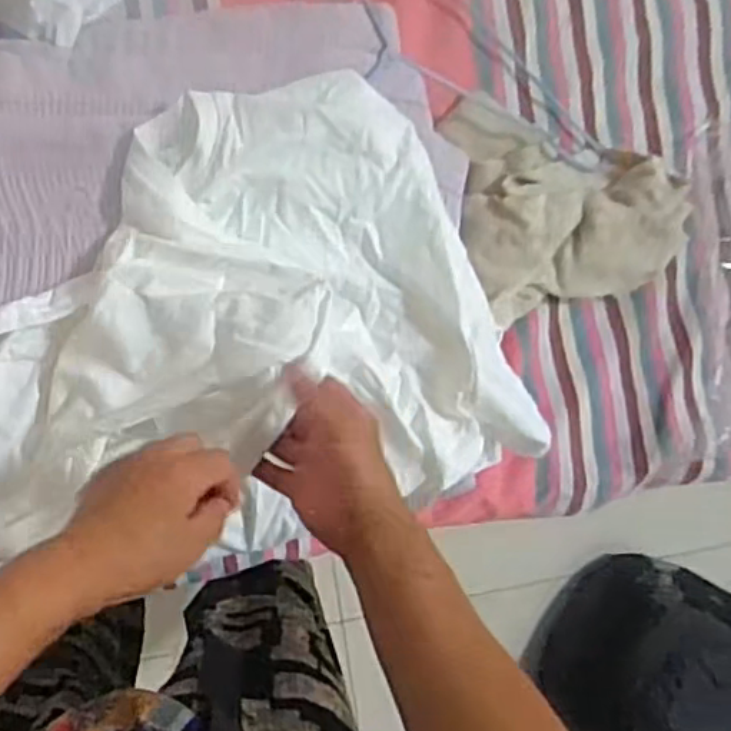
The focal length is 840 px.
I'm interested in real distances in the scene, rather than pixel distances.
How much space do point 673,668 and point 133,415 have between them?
1173 mm

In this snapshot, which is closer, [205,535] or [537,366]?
[205,535]

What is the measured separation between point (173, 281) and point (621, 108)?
1.558 ft

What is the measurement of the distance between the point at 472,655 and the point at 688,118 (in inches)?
24.11

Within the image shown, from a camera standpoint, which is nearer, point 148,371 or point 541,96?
point 148,371

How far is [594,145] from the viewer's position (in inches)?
32.06

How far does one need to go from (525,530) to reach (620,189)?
30.30 inches

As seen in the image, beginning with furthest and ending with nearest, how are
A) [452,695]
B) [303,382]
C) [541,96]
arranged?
[541,96], [303,382], [452,695]

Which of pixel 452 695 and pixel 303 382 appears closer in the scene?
pixel 452 695

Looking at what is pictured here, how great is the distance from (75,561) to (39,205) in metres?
0.319

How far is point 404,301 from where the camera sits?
64.3 cm

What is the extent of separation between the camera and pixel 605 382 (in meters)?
0.819

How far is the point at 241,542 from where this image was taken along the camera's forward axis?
25.77 inches

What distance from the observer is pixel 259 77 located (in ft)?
2.125

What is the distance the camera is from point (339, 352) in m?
0.612

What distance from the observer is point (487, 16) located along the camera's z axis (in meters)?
0.784

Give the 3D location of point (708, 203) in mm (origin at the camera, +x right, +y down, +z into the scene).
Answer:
(303, -147, 842)

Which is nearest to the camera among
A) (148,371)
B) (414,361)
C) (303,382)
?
(303,382)

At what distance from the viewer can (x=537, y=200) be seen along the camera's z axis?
739 millimetres

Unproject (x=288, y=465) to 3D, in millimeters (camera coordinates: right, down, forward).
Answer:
(-58, 70, 579)

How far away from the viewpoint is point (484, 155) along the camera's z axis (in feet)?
2.566

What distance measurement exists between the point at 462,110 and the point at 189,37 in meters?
0.258

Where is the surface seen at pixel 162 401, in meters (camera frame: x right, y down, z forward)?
(-0.144, 0.025, 0.564)
